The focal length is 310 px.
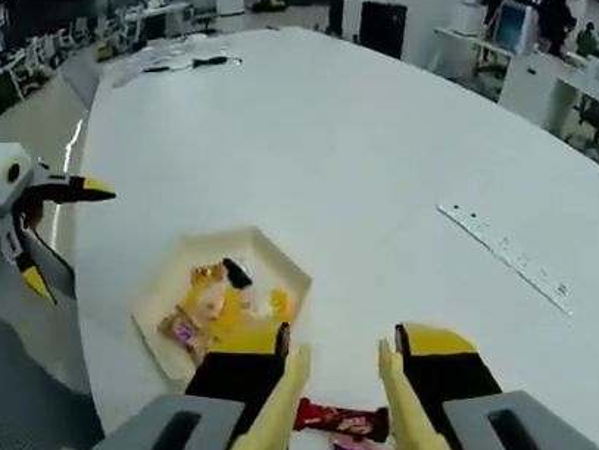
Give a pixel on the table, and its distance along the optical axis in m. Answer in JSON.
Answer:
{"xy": [395, 166], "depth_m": 0.564}

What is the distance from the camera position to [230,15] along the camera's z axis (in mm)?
4975

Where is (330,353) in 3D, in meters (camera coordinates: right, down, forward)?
(0.030, 0.142, 0.321)

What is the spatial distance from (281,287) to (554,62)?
8.752 ft

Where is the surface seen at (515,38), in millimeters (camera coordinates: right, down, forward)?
(1510, -1306, 1513)

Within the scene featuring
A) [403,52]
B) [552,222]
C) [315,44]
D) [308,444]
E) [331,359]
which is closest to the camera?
[308,444]

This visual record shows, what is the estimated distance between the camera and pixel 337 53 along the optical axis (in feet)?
3.848

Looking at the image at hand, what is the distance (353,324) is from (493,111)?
836mm

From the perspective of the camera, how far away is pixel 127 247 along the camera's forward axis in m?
0.428

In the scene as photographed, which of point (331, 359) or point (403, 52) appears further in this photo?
point (403, 52)

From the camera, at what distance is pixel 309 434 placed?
25.6 centimetres

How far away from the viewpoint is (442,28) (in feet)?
6.815

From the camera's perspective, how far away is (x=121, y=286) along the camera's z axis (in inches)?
15.00

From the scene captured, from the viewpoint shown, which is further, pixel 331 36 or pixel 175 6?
pixel 175 6

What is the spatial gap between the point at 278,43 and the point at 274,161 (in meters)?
1.036

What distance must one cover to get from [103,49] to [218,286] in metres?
5.776

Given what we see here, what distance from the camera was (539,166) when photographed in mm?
566

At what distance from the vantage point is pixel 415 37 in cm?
226.8
